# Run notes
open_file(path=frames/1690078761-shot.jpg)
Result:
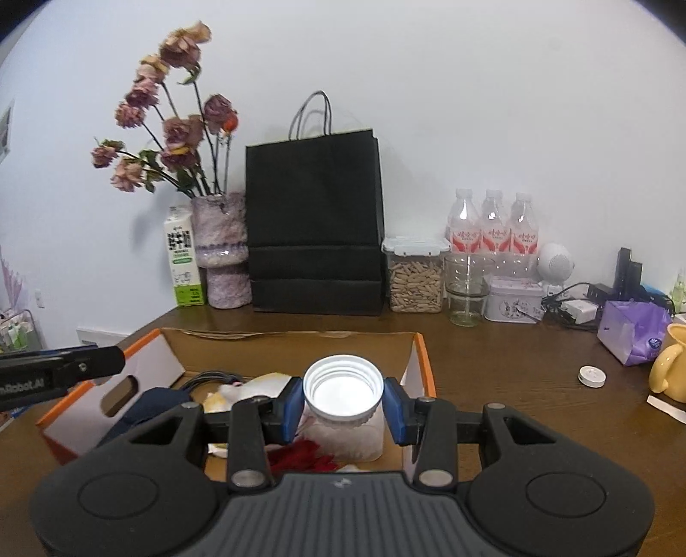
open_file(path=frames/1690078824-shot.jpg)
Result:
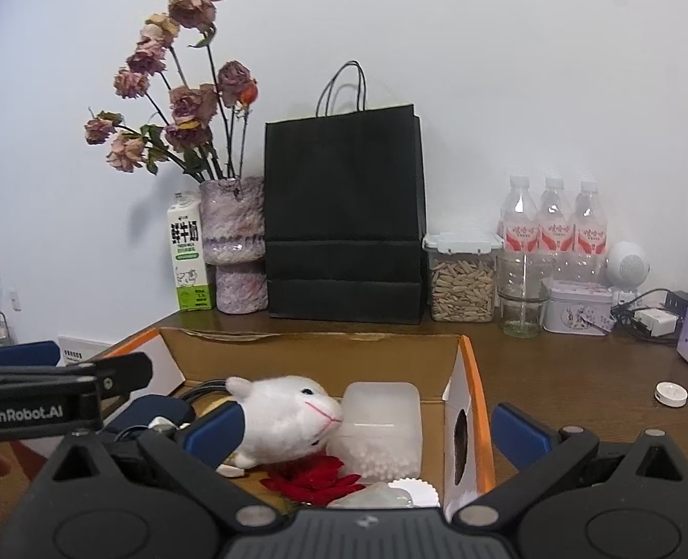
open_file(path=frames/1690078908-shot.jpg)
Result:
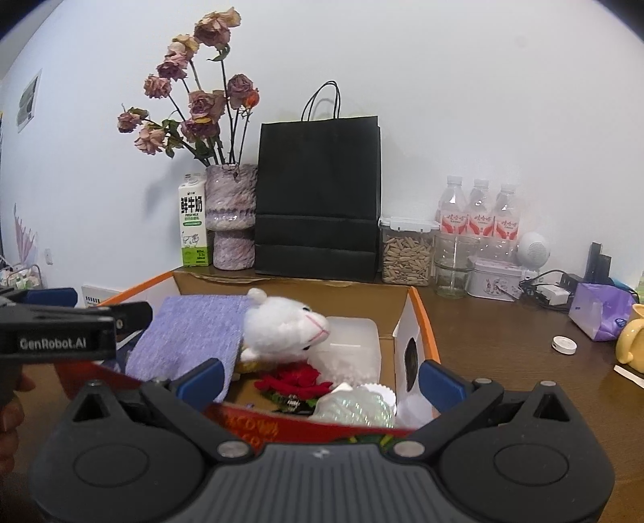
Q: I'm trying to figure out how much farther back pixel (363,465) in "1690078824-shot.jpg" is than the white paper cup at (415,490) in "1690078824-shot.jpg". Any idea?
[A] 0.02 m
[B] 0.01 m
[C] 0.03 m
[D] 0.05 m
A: D
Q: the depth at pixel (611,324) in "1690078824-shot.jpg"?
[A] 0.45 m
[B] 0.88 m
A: A
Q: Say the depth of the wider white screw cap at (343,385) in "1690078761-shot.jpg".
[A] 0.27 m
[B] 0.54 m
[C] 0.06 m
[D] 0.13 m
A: D
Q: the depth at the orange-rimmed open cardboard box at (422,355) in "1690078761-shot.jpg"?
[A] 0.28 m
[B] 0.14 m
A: A
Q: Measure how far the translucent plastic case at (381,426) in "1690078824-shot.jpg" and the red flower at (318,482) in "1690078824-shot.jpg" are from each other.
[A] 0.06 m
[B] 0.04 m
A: A
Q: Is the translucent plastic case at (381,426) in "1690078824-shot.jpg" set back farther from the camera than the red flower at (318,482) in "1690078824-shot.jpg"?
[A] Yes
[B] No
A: A
